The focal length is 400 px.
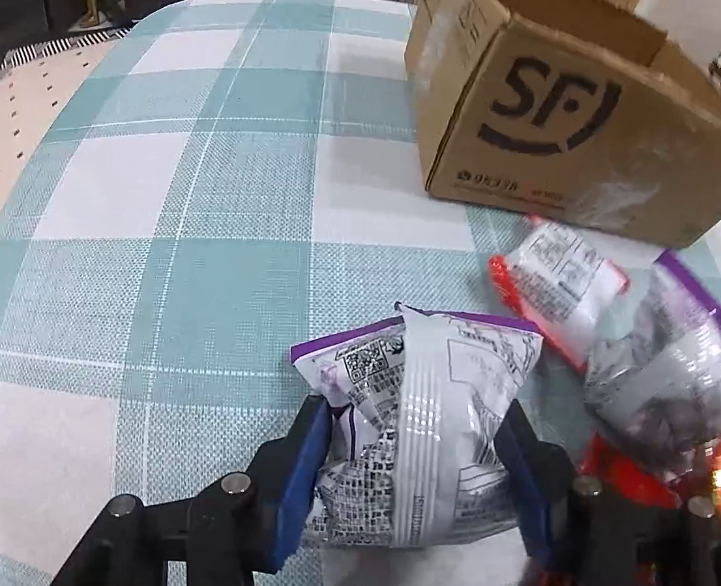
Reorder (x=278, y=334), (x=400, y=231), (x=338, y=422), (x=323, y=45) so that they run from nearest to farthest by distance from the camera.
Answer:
(x=338, y=422), (x=278, y=334), (x=400, y=231), (x=323, y=45)

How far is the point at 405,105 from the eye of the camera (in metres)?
0.284

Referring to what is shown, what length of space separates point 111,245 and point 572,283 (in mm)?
243

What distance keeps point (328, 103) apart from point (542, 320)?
0.690 ft

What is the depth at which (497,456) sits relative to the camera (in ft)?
0.316

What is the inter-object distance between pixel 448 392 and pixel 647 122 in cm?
18.4

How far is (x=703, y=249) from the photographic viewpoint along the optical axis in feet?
0.895

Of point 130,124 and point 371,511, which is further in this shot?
point 130,124

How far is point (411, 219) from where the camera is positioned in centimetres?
22.4

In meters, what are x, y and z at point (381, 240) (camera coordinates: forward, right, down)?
(0.213, 0.011, -0.028)

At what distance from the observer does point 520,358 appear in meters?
0.108

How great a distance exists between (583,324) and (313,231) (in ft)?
0.478

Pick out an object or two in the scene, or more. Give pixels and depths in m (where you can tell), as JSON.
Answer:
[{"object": "open cardboard SF box", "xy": [568, 128], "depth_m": 0.175}, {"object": "table", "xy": [176, 167], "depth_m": 0.220}, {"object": "red bag", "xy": [672, 480]}, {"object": "red-edged white bag", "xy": [561, 288], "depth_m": 0.180}]

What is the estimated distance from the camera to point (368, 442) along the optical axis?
10.3cm

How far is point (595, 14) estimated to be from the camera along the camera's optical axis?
9.67 inches

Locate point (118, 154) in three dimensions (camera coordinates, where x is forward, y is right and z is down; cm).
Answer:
(22.1, -16.3, -9.1)

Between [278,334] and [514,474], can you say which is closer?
[514,474]

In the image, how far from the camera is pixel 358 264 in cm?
20.3
